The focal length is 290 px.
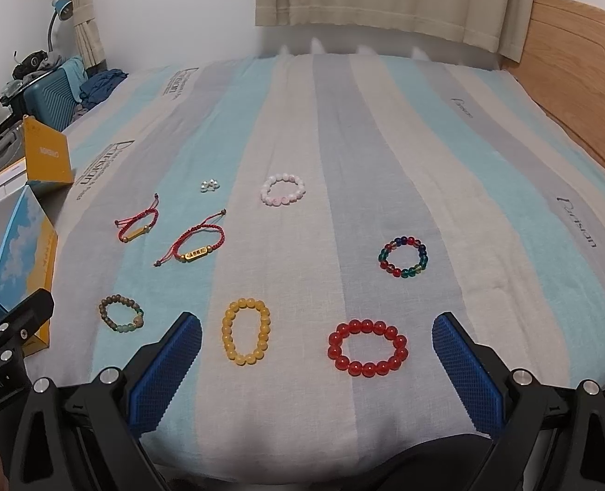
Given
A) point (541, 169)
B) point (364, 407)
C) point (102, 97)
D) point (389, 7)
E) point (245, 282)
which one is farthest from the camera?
point (102, 97)

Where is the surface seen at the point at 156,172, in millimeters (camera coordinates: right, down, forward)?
(-287, -139, 493)

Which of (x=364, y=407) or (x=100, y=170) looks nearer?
(x=364, y=407)

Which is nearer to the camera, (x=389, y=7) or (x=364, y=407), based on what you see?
(x=364, y=407)

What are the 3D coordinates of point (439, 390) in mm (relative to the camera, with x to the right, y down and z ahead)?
(132, 144, 230)

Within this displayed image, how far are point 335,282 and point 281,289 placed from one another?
6.1cm

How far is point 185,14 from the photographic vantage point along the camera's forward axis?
87.4 cm

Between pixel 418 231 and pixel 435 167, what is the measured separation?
0.645ft

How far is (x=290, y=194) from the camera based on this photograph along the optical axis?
0.427m

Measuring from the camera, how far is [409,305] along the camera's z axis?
29.7 centimetres

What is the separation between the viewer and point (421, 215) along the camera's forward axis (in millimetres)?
391

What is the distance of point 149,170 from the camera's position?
1.634 feet

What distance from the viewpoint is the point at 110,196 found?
44.5 centimetres

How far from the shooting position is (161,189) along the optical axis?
0.453 meters

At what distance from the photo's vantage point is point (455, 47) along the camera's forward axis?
989mm

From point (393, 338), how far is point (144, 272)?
0.310m

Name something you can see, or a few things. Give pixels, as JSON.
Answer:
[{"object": "multicolour bead bracelet", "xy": [404, 257]}, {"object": "wooden headboard", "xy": [604, 74]}, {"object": "pink bead bracelet", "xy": [282, 189]}, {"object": "yellow bead bracelet", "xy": [246, 332]}, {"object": "red bead bracelet", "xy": [368, 347]}]

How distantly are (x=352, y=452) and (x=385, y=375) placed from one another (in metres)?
0.083
